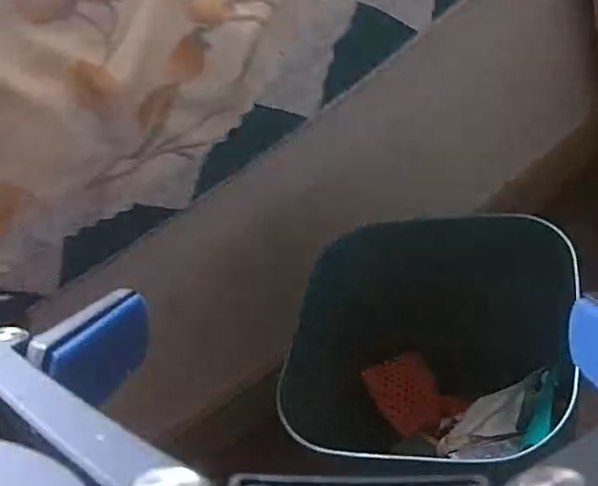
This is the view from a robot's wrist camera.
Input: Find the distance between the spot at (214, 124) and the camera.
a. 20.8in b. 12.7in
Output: a
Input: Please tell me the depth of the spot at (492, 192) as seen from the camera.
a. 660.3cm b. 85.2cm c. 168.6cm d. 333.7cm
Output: b
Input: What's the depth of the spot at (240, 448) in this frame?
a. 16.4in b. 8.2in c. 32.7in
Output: c
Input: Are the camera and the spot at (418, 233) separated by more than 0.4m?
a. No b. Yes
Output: b
